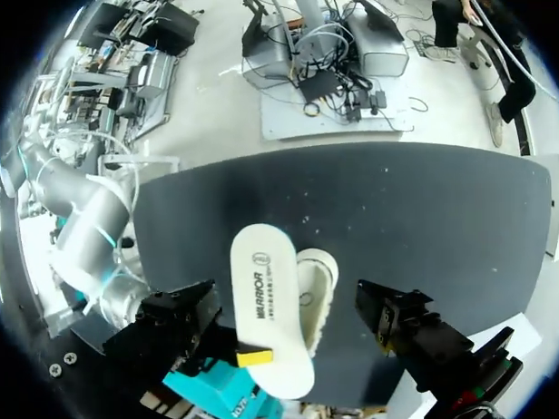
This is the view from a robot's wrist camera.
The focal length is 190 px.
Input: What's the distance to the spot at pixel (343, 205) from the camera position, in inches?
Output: 10.4
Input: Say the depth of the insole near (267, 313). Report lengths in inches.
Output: 6.6
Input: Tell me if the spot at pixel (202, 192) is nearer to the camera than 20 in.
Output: yes
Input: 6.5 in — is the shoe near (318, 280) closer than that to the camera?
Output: no
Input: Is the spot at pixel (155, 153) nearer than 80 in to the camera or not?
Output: yes
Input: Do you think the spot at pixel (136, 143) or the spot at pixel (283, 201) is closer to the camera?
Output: spot at pixel (283, 201)
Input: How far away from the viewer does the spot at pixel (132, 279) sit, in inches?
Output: 9.1
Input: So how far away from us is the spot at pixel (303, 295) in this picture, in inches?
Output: 11.5
